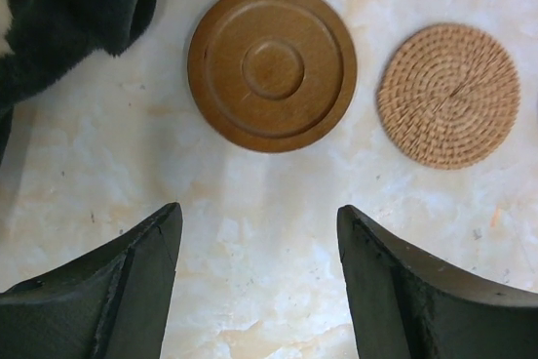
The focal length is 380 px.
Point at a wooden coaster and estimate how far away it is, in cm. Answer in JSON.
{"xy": [273, 58], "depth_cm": 24.8}
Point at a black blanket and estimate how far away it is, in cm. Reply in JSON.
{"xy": [99, 2], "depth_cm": 17.9}
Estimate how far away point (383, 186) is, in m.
0.261
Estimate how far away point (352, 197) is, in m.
0.260
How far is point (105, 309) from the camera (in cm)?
7.8
